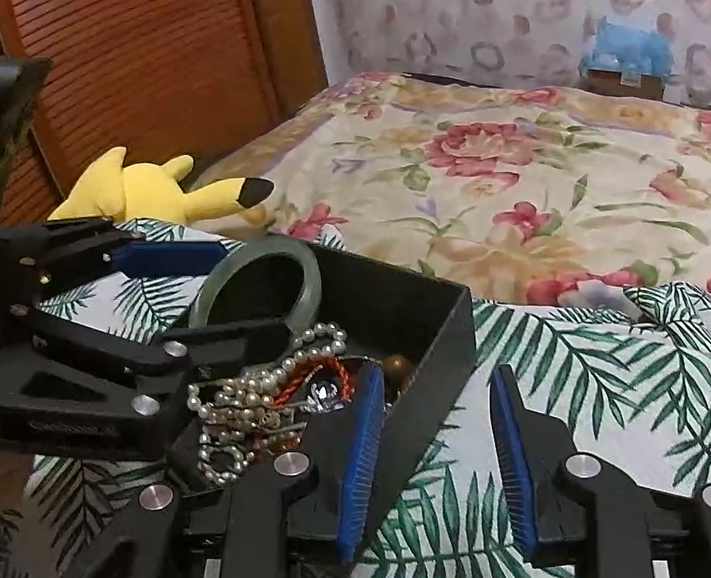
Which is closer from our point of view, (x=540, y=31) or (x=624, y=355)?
(x=624, y=355)

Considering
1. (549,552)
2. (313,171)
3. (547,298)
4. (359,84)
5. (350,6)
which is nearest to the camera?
(549,552)

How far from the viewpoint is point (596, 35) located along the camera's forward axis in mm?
1435

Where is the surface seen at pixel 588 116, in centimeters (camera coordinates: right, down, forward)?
(57.9, -44.1, 98.0)

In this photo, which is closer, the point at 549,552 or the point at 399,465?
the point at 549,552

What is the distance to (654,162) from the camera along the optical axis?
31.19 inches

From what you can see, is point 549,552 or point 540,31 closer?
point 549,552

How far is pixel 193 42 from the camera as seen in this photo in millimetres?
1020

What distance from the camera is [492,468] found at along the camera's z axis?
0.601ft

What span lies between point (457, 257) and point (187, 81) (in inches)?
33.89

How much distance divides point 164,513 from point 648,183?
0.943 metres

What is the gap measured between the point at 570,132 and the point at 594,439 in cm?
97.6

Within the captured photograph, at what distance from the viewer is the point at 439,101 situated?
1212mm

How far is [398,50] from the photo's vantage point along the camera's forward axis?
1.972m

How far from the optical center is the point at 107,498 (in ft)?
0.713

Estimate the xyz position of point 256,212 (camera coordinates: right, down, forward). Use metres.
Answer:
(-0.200, -0.148, 0.883)

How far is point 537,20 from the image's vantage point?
1.533 m

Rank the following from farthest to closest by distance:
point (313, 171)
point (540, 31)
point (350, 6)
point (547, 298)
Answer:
point (350, 6)
point (540, 31)
point (313, 171)
point (547, 298)

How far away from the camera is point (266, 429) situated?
0.702ft

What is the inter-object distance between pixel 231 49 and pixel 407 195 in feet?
2.382

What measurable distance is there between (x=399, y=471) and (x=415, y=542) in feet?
0.109

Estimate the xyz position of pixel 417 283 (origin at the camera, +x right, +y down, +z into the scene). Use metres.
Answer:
(0.028, -0.002, 0.202)

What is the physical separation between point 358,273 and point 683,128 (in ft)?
3.585
